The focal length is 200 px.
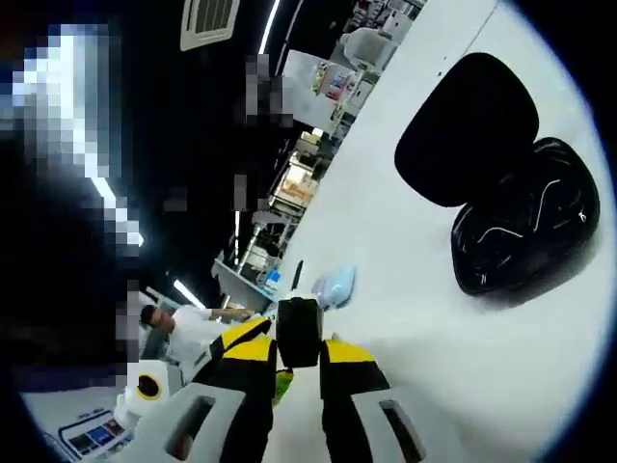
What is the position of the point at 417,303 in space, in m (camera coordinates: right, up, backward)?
(0.080, -0.040, -0.119)

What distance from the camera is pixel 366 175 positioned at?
339 millimetres

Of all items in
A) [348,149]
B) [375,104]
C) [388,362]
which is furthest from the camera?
[348,149]

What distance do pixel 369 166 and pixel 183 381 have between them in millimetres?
424

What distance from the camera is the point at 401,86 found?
0.952 feet

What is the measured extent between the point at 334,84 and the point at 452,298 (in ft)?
12.323

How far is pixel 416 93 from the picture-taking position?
0.214 meters

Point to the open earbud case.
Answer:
(511, 203)

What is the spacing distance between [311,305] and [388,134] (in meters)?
0.326

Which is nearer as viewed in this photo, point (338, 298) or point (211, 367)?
point (211, 367)

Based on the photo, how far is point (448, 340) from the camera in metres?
0.080

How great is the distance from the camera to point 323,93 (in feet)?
9.322

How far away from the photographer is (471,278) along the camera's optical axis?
0.070m

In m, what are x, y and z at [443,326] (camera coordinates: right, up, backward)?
(0.081, -0.047, -0.088)

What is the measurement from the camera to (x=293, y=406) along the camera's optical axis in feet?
0.725

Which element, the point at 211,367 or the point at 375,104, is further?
the point at 375,104

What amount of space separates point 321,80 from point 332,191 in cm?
332.0

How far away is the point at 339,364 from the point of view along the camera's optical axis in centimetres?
7.9
